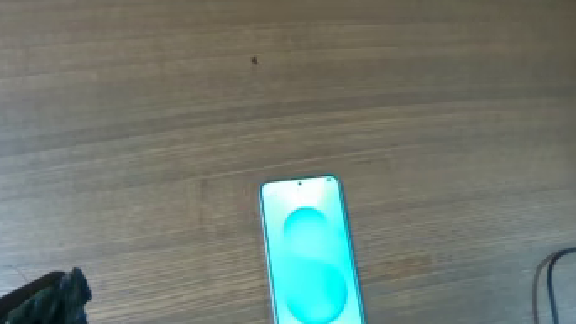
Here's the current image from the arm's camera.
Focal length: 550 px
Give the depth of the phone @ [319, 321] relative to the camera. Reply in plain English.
It's 42.6 cm away.
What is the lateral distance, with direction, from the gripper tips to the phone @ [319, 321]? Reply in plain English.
2.0 cm to the left.
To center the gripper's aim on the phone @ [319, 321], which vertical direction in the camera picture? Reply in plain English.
Should be down.
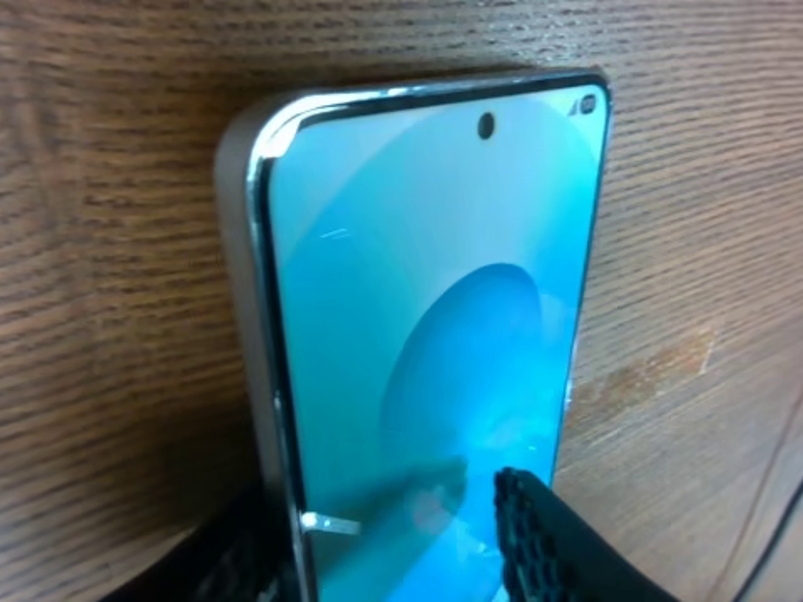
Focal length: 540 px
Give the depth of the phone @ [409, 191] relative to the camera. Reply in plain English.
It's 6.7 cm away.
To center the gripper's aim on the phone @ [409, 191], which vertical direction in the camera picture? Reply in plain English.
Should be up.
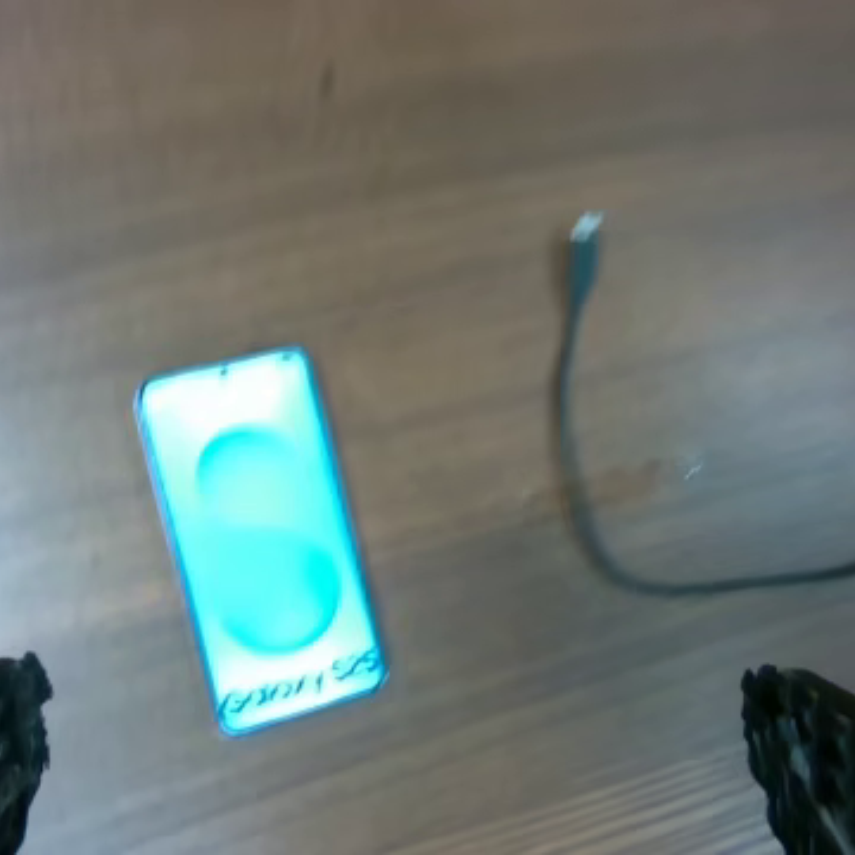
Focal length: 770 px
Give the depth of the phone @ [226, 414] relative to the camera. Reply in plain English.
It's 31.0 cm away.
